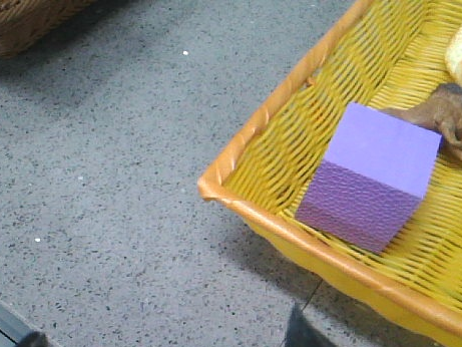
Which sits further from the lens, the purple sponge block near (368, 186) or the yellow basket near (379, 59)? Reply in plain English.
Depth comparison of the yellow basket near (379, 59) and the purple sponge block near (368, 186): the farther is the yellow basket.
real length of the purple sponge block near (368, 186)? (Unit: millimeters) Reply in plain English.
At its longest, the purple sponge block near (368, 186) measures roughly 81 millimeters.
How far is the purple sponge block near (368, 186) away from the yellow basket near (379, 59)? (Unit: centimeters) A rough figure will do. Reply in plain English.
The Euclidean distance from the purple sponge block near (368, 186) to the yellow basket near (379, 59) measures 19 centimeters.
